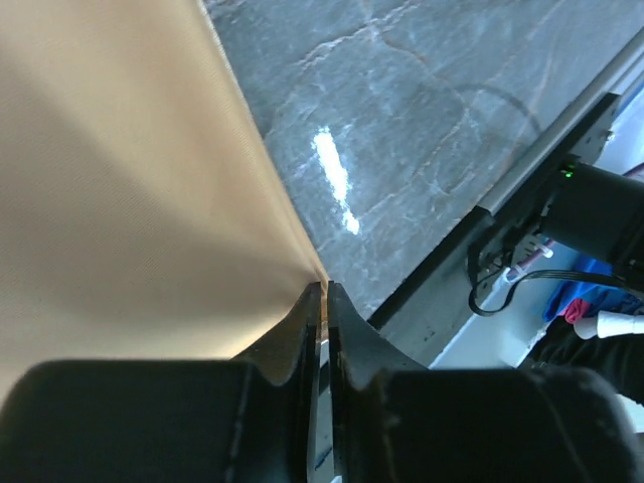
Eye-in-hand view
Say the depth of the spot at (210, 54). Roughly is fine. ~9 centimeters.
In this picture, how far from the camera is the spot at (414, 25)? Roughly is fine. ~14 centimeters.
closest to cam between the spot at (606, 155) and the spot at (582, 74)? The spot at (582, 74).
Compare the spot at (91, 169) with the spot at (274, 114): which one is closer to the camera? The spot at (91, 169).
So how far away from us is the spot at (111, 90) in this picture? Roughly is fine. ~8 centimeters.
Estimate the real-world distance between the spot at (606, 155) and the spot at (91, 169). Roughly is fine. ~47 centimeters.
